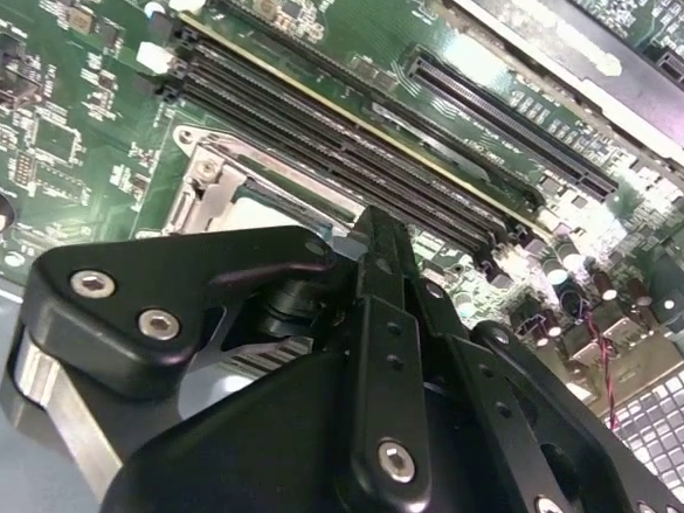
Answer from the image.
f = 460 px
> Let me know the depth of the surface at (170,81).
I'd estimate 0.158 meters.
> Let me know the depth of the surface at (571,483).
I'd estimate 0.090 meters.
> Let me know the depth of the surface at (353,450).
I'd estimate 0.062 meters.
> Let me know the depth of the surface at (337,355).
I'd estimate 0.087 meters.
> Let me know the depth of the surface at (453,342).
I'd estimate 0.100 meters.
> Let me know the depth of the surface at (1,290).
I'd estimate 0.230 meters.
